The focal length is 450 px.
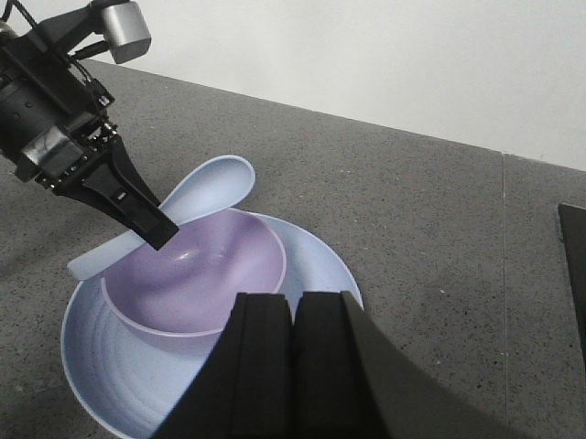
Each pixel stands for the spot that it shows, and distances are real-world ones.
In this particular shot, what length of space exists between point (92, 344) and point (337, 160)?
364 millimetres

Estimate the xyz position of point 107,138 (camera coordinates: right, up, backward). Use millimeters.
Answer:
(-119, 43, -293)

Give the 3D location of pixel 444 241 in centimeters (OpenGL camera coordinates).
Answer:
(15.9, -3.8, -47.5)

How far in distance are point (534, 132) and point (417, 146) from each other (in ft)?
0.486

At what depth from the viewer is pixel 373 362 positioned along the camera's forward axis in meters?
0.082

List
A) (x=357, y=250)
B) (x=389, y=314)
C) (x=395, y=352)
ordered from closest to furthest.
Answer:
(x=395, y=352)
(x=389, y=314)
(x=357, y=250)

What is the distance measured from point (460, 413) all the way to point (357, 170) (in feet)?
1.683

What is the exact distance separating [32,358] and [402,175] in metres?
0.432

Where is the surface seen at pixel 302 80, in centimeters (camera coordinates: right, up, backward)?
(1.5, 18.7, -67.8)

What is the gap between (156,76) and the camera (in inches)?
29.66

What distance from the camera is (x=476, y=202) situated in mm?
536

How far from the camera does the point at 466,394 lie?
1.116 ft

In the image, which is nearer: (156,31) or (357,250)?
(357,250)

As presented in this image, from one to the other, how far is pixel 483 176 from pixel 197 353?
42.9cm

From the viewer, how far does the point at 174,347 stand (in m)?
0.308

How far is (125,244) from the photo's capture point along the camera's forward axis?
32.2cm

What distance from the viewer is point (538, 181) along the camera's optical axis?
1.910 ft

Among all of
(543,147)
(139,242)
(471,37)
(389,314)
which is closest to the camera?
(139,242)

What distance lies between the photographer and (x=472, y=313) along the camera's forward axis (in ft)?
1.320

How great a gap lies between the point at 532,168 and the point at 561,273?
0.198 m

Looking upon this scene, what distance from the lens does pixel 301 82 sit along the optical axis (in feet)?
2.230

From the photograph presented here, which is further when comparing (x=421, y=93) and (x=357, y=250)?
(x=421, y=93)

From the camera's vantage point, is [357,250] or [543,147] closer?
[357,250]
